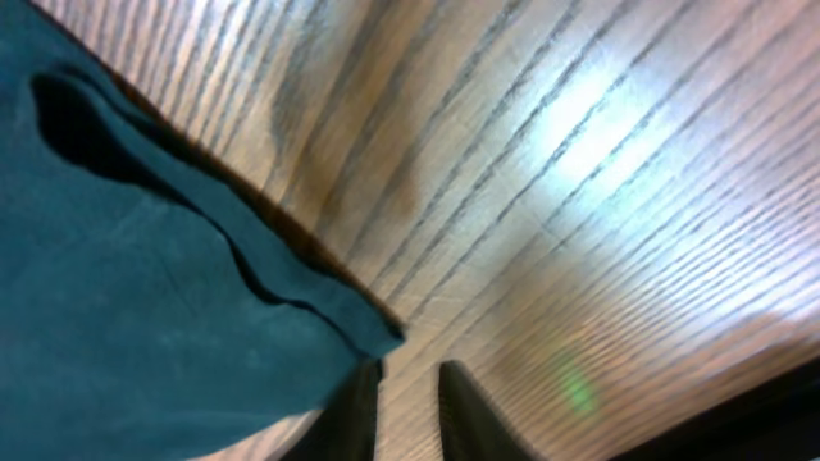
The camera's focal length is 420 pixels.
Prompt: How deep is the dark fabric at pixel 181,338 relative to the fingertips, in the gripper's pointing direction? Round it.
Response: About 4 centimetres.

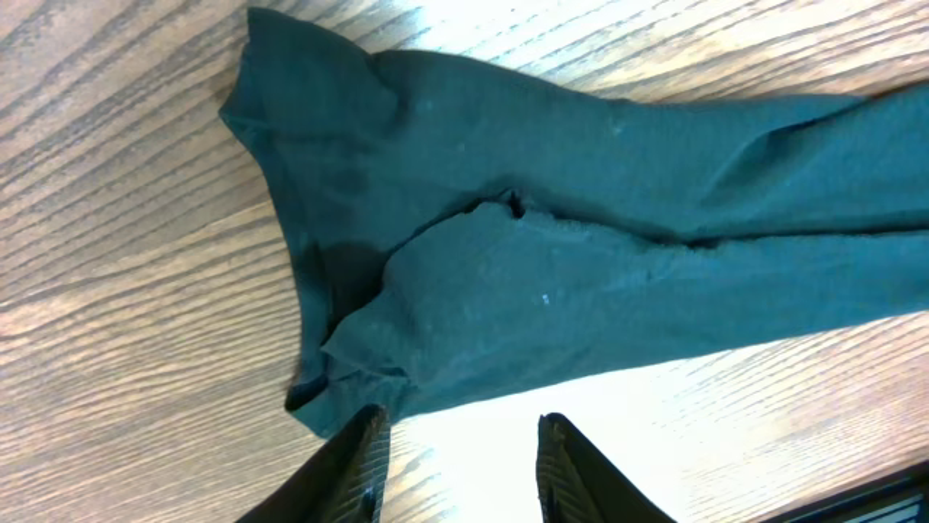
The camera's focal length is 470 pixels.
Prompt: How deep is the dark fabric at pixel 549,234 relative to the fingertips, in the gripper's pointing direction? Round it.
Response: About 12 centimetres.

